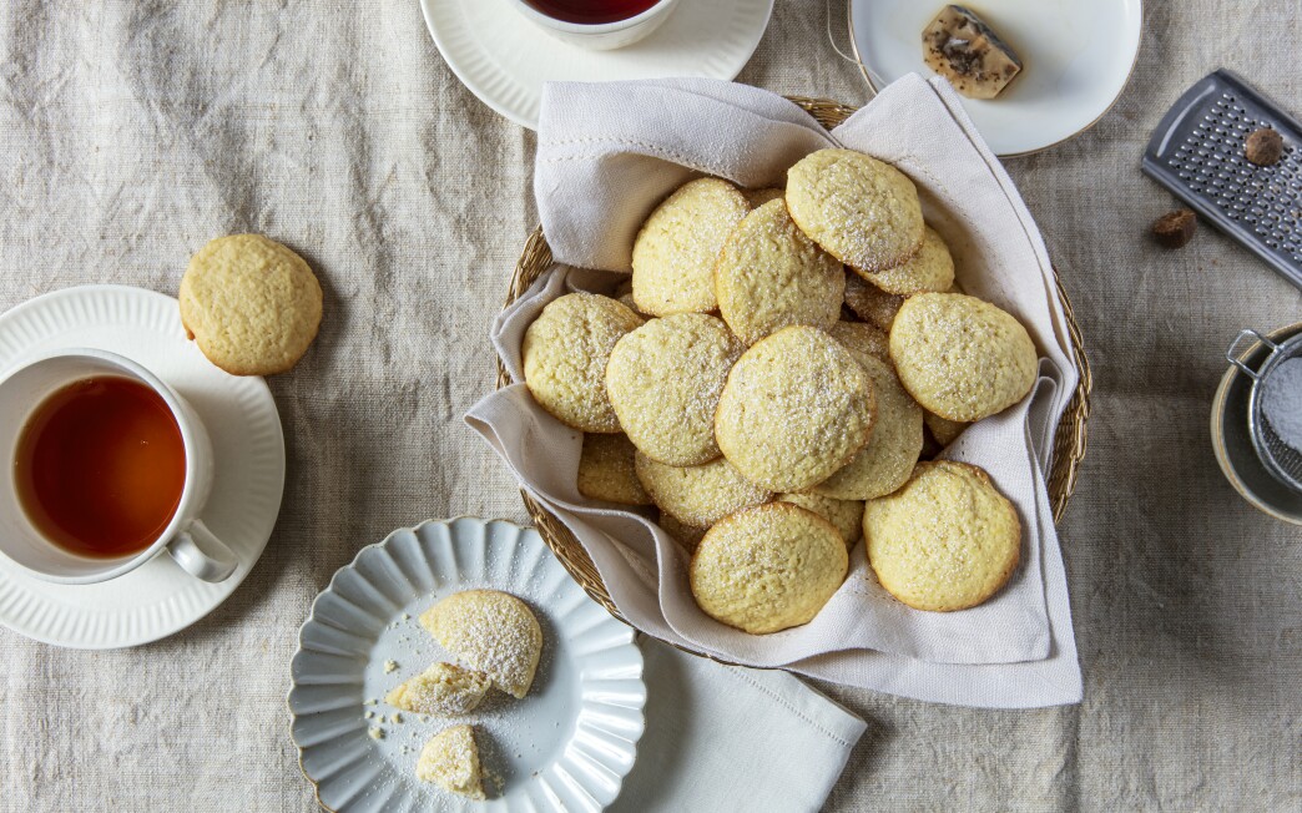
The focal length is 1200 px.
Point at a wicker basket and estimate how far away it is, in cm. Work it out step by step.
Pixel: (575, 549)
Edges: (498, 388), (1091, 383)
Size in pixels = sqrt((1091 - 498)**2 + (388 - 383)**2) = 593 px
Real size ~ 23.2 cm
Depth = focal length * real size / size in pixels = 1200 * 23.2 / 593 = 46.9 cm
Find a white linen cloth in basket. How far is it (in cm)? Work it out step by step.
Pixel: (993, 263)
Edges: (622, 86), (1013, 705)
Size in pixels = sqrt((1013 - 622)**2 + (705 - 86)**2) = 732 px
Real size ~ 27.9 cm
Depth = focal length * real size / size in pixels = 1200 * 27.9 / 732 = 45.7 cm
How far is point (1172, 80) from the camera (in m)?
0.540
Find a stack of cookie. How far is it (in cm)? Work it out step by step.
Pixel: (792, 392)
Edges: (635, 271), (1014, 564)
Size in pixels = sqrt((1014 - 635)**2 + (564 - 271)**2) = 479 px
Real size ~ 18.2 cm
Depth = focal length * real size / size in pixels = 1200 * 18.2 / 479 = 45.6 cm
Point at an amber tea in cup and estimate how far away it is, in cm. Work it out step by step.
Pixel: (100, 468)
Edges: (89, 555), (112, 377)
Size in pixels = sqrt((112 - 89)**2 + (555 - 377)**2) = 179 px
Real size ~ 7.4 cm
Depth = focal length * real size / size in pixels = 1200 * 7.4 / 179 = 49.6 cm
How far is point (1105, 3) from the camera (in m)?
0.523
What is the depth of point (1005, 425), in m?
0.459
